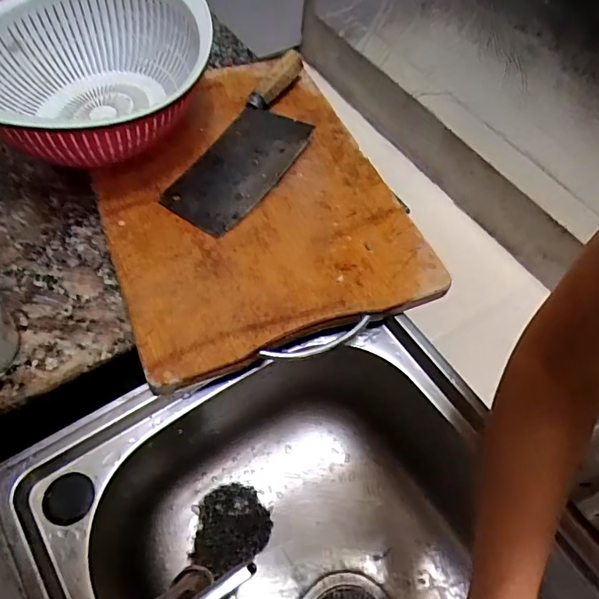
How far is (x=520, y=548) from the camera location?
0.340 meters

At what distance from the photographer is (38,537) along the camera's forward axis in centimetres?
35.6

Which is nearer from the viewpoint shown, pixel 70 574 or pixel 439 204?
pixel 70 574

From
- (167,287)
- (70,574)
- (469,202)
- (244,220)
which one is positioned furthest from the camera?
(469,202)

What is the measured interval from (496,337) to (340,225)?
107.2 cm

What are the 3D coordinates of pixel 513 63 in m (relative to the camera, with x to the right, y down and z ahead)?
(0.508, -0.560, 1.155)

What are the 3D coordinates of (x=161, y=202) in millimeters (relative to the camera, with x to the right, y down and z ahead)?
(-140, -98, 494)

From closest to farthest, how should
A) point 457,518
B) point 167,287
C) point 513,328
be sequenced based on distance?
point 167,287 → point 457,518 → point 513,328

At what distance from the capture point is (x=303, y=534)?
1.761 ft

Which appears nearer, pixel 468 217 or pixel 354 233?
pixel 354 233

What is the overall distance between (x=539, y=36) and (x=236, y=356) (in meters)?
1.115

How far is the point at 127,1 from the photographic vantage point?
54.6 cm

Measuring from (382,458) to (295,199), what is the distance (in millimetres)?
315

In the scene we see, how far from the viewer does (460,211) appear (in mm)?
1552

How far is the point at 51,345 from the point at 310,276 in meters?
0.236

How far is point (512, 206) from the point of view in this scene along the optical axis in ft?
4.745

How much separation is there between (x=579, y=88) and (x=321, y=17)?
938 millimetres

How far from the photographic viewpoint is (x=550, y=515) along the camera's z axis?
33.0 centimetres

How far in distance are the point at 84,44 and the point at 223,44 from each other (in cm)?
19.9

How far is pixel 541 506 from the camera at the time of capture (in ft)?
1.096

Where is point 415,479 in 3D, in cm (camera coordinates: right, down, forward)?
(13.4, 20.8, 56.4)

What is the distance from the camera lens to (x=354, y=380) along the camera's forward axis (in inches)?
22.82

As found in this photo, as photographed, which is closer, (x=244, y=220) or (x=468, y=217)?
(x=244, y=220)
